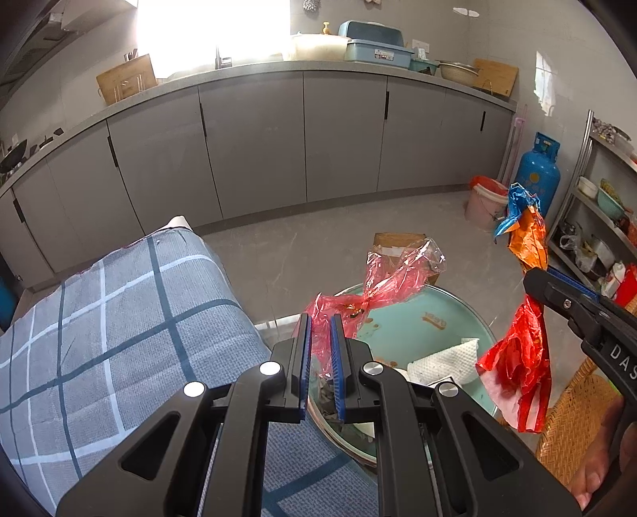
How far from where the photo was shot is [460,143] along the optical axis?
124.8cm

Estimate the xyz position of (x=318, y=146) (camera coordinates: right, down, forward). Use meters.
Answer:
(-0.001, -0.526, 1.040)

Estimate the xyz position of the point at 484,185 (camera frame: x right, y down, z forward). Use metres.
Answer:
(0.954, -0.438, 1.137)

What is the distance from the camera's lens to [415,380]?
0.275 m

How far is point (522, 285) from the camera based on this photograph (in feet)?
3.004

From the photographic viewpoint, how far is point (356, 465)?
5.95 inches

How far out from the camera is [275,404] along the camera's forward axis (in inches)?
2.45

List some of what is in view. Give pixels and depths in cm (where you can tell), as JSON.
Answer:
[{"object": "grey checked cushion", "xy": [99, 317]}, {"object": "white paper towel", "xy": [446, 364], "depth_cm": 25.7}, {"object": "crinkled clear red cellophane wrapper", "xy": [382, 286]}, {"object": "red plastic bag", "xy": [522, 365]}]

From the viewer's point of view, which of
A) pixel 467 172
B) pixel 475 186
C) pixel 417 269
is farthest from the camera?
pixel 467 172

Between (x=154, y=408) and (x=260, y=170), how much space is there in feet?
3.386

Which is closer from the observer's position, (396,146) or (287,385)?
(287,385)

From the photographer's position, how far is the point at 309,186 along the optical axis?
117.2 centimetres

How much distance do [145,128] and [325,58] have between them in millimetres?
799

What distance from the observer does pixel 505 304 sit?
84.4 centimetres

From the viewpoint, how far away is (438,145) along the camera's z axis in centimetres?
121.7

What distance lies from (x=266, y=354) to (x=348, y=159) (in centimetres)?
109.4

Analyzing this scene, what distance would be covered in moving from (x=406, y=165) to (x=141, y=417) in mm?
1464
